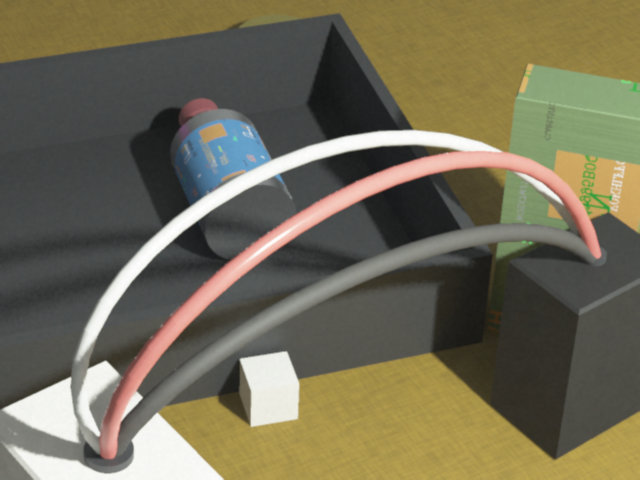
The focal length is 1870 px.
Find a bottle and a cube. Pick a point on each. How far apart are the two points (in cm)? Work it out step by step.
Bottle: pixel (218, 160), depth ~ 127.2 cm
Cube: pixel (269, 388), depth ~ 114.8 cm
Difference across the image ~ 15.0 cm
Depth difference = 127.2 - 114.8 = 12.4 cm
Distance = sqrt(difference across the image**2 + depth difference**2) = sqrt(15.0**2 + 12.4**2) = 19.5 cm
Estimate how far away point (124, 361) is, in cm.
114.1
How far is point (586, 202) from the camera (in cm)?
115.9
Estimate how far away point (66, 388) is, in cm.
95.7
